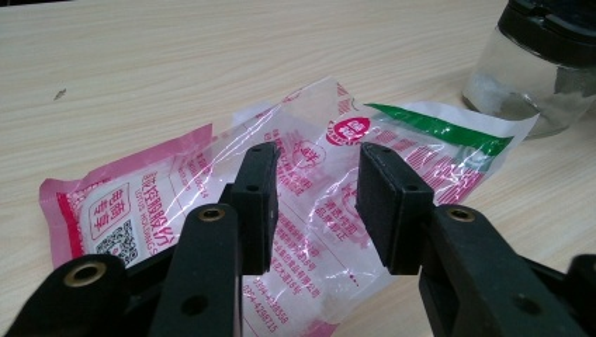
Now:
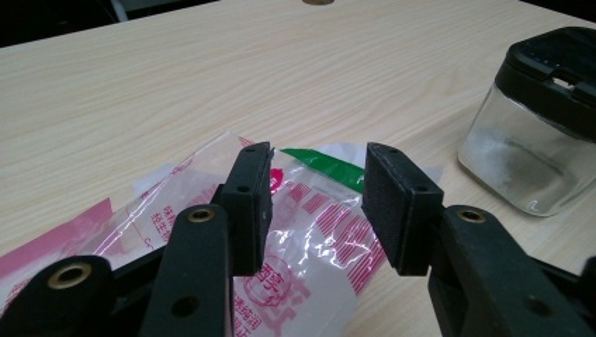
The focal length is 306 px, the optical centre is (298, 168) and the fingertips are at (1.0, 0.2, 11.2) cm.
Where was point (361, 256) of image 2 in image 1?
[449, 187]
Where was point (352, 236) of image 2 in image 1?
[439, 172]
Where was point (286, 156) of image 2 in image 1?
[371, 109]
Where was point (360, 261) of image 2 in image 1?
[448, 191]
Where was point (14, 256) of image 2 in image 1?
[129, 161]
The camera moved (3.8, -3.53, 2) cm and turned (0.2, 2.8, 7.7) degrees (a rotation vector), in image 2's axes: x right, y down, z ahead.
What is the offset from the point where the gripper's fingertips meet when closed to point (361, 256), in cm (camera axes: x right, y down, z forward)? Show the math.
In image 1: (449, 187)
Lens distortion: small
Without the rotation = (449, 187) rotated by (-0.2, -2.8, -7.7) degrees = (432, 169)
Shift in y = 169 - 256 = -87 px
Pixels from centre = 169 - 168 = 1 px
Depth = (focal length * move down - pixels from centre * move ahead) / shift = (306 * (-3.53) - 1 * 2) / (-87) = (-1080.18 - 2) / (-87) = -1082.18 / (-87) = 12.4 cm
Right of the camera = (x - centre x) * depth / focal length = (361 - 298) * 12.4 / 306 = 2.6 cm
Down from the camera = (y - centre y) * depth / focal length = (256 - 168) * 12.4 / 306 = 3.6 cm
From the fingertips = (right, down, depth) - fingertips = (2.6, 3.6, 12.4) - (1.0, 0.2, 11.2) = (1.6, 3.4, 1.2) cm
Would the fingertips close on that exact spot? no
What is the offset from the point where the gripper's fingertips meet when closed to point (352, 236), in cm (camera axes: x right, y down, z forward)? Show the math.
In image 1: (439, 172)
Lens distortion: small
Without the rotation = (439, 172) rotated by (-0.2, -2.8, -7.7) degrees = (421, 155)
Shift in y = 155 - 236 = -81 px
Pixels from centre = 155 - 168 = -13 px
Depth = (focal length * move down - pixels from centre * move ahead) / shift = (306 * (-3.53) - (-13) * 2) / (-81) = (-1080.18 - (-26)) / (-81) = -1054.18 / (-81) = 13.0 cm
Right of the camera = (x - centre x) * depth / focal length = (352 - 298) * 13.0 / 306 = 2.3 cm
Down from the camera = (y - centre y) * depth / focal length = (236 - 168) * 13.0 / 306 = 2.9 cm
From the fingertips = (right, down, depth) - fingertips = (2.3, 2.9, 13.0) - (1.0, 0.2, 11.2) = (1.3, 2.7, 1.8) cm
Would the fingertips close on that exact spot? no
